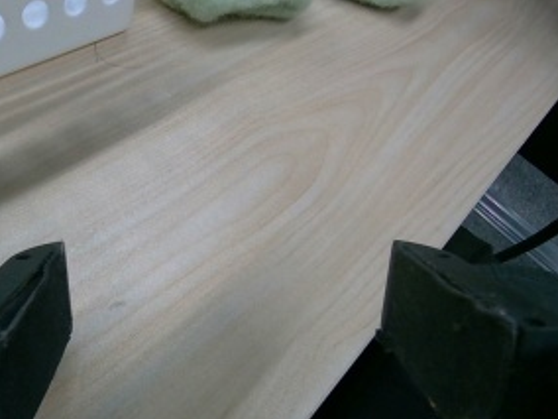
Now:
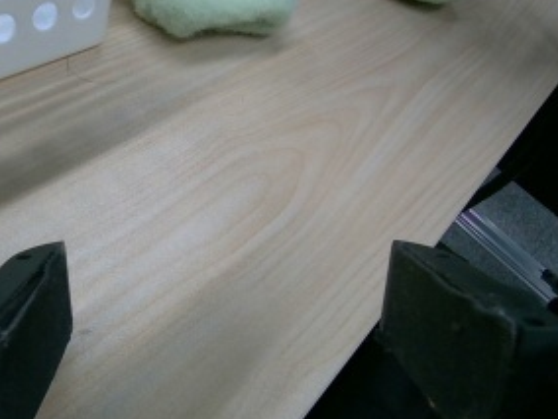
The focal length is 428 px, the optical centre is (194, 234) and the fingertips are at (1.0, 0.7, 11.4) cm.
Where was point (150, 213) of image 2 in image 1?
[179, 191]
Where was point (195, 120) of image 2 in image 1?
[221, 102]
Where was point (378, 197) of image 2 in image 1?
[403, 176]
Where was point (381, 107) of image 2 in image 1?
[405, 87]
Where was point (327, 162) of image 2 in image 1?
[351, 141]
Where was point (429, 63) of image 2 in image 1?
[453, 43]
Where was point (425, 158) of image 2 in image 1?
[450, 137]
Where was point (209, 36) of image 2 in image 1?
[231, 20]
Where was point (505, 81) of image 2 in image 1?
[532, 60]
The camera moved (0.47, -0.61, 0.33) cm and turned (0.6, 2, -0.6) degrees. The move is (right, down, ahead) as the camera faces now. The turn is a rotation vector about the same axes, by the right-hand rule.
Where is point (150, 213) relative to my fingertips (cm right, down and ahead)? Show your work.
In image 1: (179, 191)
Lens distortion: small
Corrected for the turn = (179, 191) rotated by (-0.6, -2, 0.6) degrees = (164, 195)
Parallax in y = 195 − 213 = -18 px
Pixels from centre = 195 − 234 = -39 px
Depth = (focal length × move down − pixels from centre × move ahead) ÷ parallax = (428 × (-0.61) − (-39) × 0.33) ÷ (-18) = (-261.08 − (-12.87)) ÷ (-18) = -248.21 ÷ (-18) = 13.8 cm
Right of the camera = (x − centre x) × depth ÷ focal length = (150 − 194) × 13.8 ÷ 428 = -1.4 cm
Down from the camera = (y − centre y) × depth ÷ focal length = (213 − 234) × 13.8 ÷ 428 = -0.7 cm
From the fingertips = (right, down, depth) − fingertips = (-1.4, -0.7, 13.8) − (1.0, 0.7, 11.4) = (-2.4, -1.4, 2.4) cm
Between the fingers? no
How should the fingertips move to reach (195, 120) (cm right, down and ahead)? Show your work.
In image 1: (221, 102)
Lens distortion: small
Corrected for the turn = (221, 102) rotated by (-0.6, -2, 0.6) degrees = (207, 107)
Parallax in y = 107 − 120 = -13 px
Pixels from centre = 107 − 234 = -127 px
Depth = (focal length × move down − pixels from centre × move ahead) ÷ parallax = (428 × (-0.61) − (-127) × 0.33) ÷ (-13) = (-261.08 − (-41.91)) ÷ (-13) = -219.17 ÷ (-13) = 16.9 cm
Right of the camera = (x − centre x) × depth ÷ focal length = (195 − 194) × 16.9 ÷ 428 = 0.0 cm
Down from the camera = (y − centre y) × depth ÷ focal length = (120 − 234) × 16.9 ÷ 428 = -4.5 cm
From the fingertips = (right, down, depth) − fingertips = (0.0, -4.5, 16.9) − (1.0, 0.7, 11.4) = (-1.0, -5.2, 5.5) cm
Between the fingers? no
